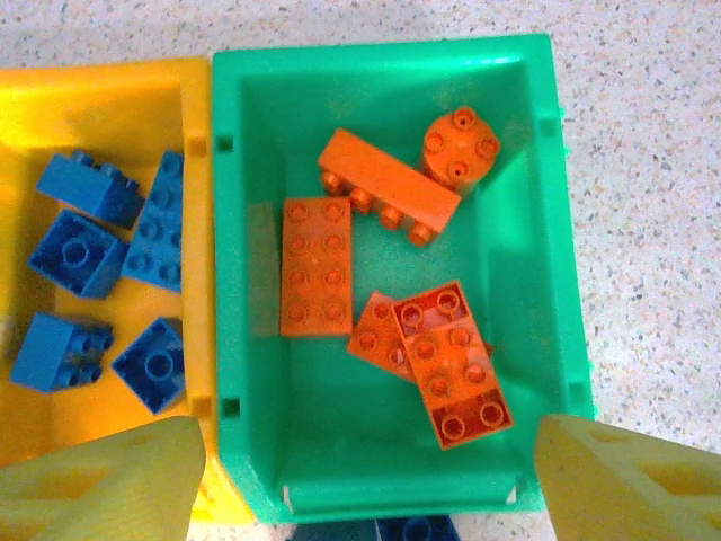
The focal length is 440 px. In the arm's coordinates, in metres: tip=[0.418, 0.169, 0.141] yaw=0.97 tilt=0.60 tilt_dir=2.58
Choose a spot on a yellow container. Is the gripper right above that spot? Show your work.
Yellow container: pixel (124, 113)
Spot straight below the gripper: (373, 382)
Gap right in the picture ≈ -0.097 m
Gap up in the picture ≈ 0.110 m
Picture right, in the arm's axes = (cos(yaw), sin(yaw)) = (cos(0.97), sin(0.97)) = (0.565, 0.825)
Picture up, in the arm's axes = (-sin(yaw), cos(yaw)) = (-0.825, 0.565)
Move = gap right × picture right + gap up × picture up = -0.097 × (0.565, 0.825) + 0.110 × (-0.825, 0.565) = (-0.146, -0.018) m
Target = tip + move = (0.418, 0.169) + (-0.146, -0.018) = (0.272, 0.151) m
Length of the move = √((-0.146)² + (-0.018)²) = 0.147 m
Lined up (within 0.02 m)? 0.147 ≥ 0.02, so no
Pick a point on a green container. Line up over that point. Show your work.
Green container: pixel (329, 440)
Spot straight below the gripper: (373, 382)
Gap right in the picture ≈ -0.021 m
Gap up in the picture ≈ -0.028 m
Picture right, in the arm's axes = (cos(yaw), sin(yaw)) = (cos(0.97), sin(0.97)) = (0.565, 0.825)
Picture up, in the arm's axes = (-sin(yaw), cos(yaw)) = (-0.825, 0.565)
Move = gap right × picture right + gap up × picture up = -0.021 × (0.565, 0.825) + (-0.028) × (-0.825, 0.565) = (0.011, -0.033) m
Target = tip + move = (0.418, 0.169) + (0.011, -0.033) = (0.429, 0.136) m
Length of the move = √(0.011² + (-0.033)²) = 0.035 m
Lined up before the move (within 0.02 m)? 0.035 ≥ 0.02, so no
